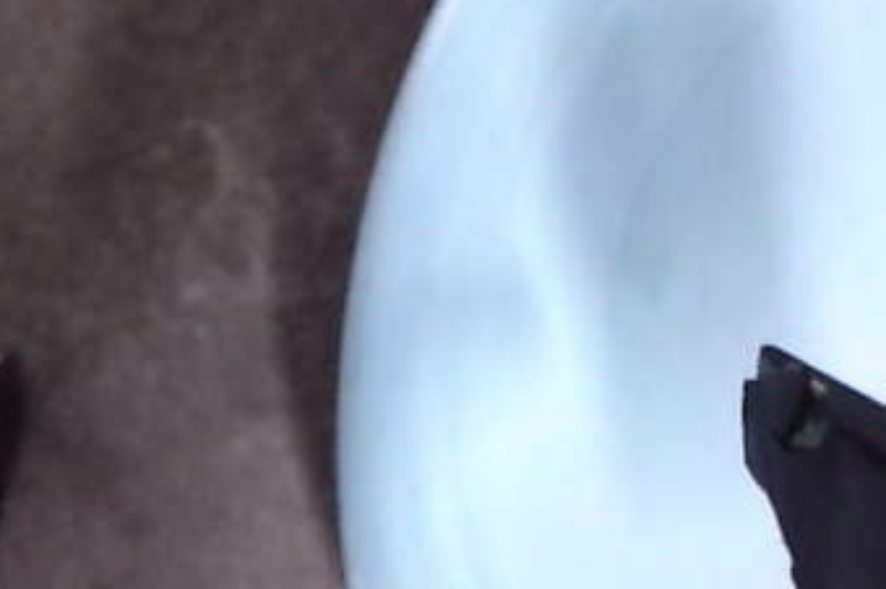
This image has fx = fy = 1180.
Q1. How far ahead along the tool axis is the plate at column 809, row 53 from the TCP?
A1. For the fingertips to be even with the plate, the arm must advance 3.8 cm.

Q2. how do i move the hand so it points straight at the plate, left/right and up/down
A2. The gripper is lined up with the plate once it moves 5.7 cm to the right and 2.9 cm up.

